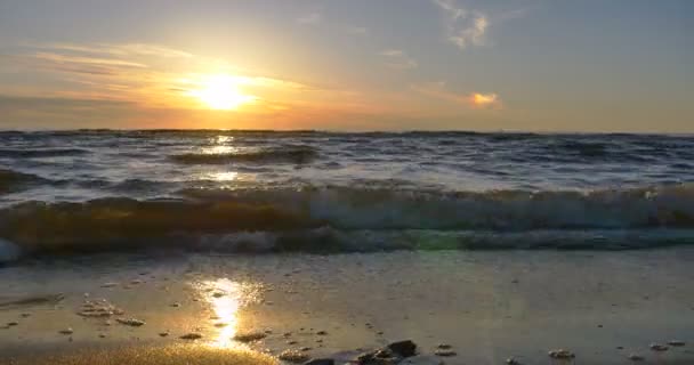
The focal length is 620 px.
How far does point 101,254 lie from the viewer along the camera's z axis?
21.1 feet

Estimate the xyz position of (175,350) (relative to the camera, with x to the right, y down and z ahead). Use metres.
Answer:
(-1.03, 1.01, 3.73)

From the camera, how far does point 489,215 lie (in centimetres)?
838

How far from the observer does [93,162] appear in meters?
14.2

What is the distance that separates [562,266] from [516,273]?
0.61 meters

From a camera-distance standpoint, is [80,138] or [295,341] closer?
[295,341]

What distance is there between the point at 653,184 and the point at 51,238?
34.5 feet

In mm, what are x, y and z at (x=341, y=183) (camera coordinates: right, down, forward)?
(-92, 10, 11062)

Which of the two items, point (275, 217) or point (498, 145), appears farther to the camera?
point (498, 145)

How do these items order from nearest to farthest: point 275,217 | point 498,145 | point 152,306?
point 152,306 < point 275,217 < point 498,145

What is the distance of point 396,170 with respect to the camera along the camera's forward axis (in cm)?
1363

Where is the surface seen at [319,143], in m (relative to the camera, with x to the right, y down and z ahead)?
(-1.02, -1.44, 22.69)

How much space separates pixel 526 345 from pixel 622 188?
7.63 metres

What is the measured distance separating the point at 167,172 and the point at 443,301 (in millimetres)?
8924

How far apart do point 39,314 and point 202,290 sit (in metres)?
1.20

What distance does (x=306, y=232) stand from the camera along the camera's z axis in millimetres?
7312

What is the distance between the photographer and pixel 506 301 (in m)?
4.73

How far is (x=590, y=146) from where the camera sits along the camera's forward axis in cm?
2161

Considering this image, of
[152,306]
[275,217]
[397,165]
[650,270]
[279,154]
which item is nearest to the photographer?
[152,306]

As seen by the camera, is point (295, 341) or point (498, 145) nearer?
point (295, 341)

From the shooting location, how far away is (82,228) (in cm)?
726

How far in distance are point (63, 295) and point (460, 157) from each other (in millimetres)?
13325

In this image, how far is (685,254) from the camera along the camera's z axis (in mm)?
6688
